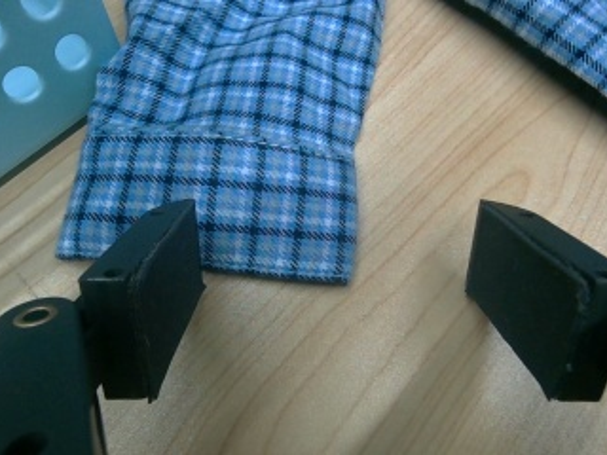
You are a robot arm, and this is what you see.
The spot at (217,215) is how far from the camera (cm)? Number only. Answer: 10.4
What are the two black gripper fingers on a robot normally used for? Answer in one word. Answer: Grasping
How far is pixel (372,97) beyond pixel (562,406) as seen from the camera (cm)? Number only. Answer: 3.9
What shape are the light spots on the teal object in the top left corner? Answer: The light spots are round.
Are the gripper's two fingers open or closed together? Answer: The gripper's fingers are open, with a wide gap between them.
